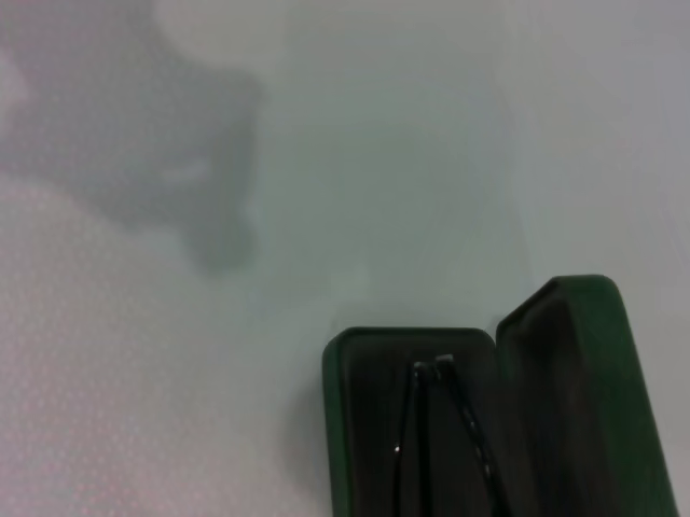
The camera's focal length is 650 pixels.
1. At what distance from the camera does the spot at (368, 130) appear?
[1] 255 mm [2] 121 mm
1
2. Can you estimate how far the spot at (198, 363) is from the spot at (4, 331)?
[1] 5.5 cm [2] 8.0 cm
1
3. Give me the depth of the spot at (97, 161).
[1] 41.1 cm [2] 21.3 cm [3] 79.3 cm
2
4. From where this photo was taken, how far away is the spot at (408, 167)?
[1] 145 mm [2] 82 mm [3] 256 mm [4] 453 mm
3
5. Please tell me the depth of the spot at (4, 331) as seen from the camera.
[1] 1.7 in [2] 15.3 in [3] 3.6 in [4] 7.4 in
4
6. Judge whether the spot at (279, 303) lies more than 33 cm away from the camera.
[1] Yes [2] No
2
